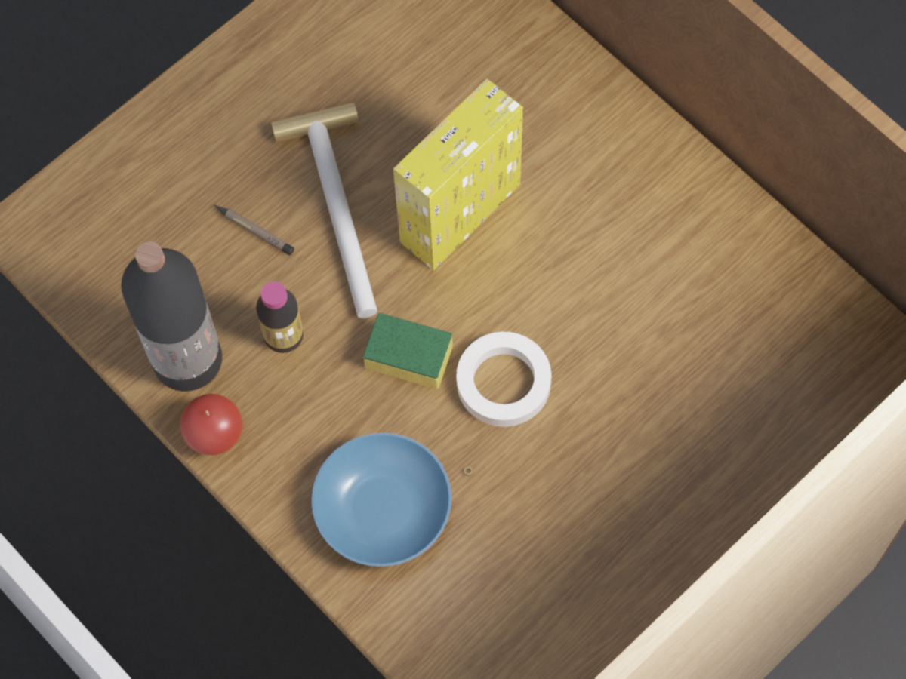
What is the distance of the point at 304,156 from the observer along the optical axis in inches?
104.36

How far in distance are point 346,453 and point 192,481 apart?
0.958 metres

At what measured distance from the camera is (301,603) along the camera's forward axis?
3290 millimetres

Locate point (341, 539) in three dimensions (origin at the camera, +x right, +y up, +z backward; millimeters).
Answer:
(-132, -238, -2435)

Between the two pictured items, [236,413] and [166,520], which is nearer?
[236,413]

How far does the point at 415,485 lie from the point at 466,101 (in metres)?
0.466

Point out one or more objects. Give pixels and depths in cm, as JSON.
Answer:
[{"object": "bottle", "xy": [171, 317], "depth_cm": 232.0}]

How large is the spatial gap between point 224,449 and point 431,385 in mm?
265

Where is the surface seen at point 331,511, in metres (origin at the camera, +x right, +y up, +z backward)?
(-0.145, -0.206, -2.453)

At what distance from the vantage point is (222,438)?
2.446 m

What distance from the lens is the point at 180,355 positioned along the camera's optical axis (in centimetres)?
242.2

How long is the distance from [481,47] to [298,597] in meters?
1.033

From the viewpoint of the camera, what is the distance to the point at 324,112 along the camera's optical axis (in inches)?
104.18

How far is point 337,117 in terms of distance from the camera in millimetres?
2644

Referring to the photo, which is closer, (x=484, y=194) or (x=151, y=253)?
(x=151, y=253)

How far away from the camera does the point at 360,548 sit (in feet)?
7.994

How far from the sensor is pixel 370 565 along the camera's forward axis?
240.3 cm

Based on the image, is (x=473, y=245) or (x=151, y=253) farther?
(x=473, y=245)
